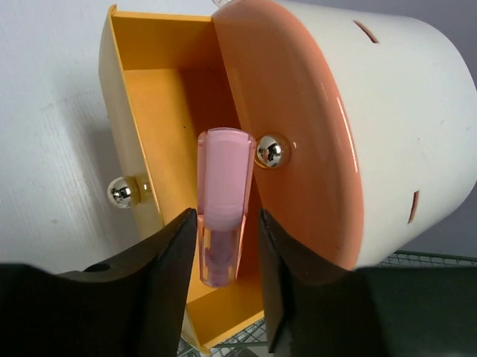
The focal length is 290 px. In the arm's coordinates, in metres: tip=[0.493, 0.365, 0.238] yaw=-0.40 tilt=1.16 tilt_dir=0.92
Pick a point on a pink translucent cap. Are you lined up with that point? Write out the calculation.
Pink translucent cap: pixel (226, 149)
Where the gripper would land if lowered straight down: (226, 215)
Offset right in the picture ≈ -0.011 m
Offset up in the picture ≈ 0.028 m
Picture right, in the arm's axes = (cos(yaw), sin(yaw)) = (cos(-0.40), sin(-0.40)) = (0.921, -0.389)
Picture up, in the arm's axes = (-sin(yaw), cos(yaw)) = (0.389, 0.921)
Move = offset right × picture right + offset up × picture up = -0.011 × (0.921, -0.389) + 0.028 × (0.389, 0.921) = (0.001, 0.030) m
Target = tip + move = (0.493, 0.365) + (0.001, 0.030) = (0.494, 0.395) m
Distance to move = √(0.001² + 0.030²) = 0.030 m
Lined up (within 0.02 m)? 0.030 ≥ 0.02, so no
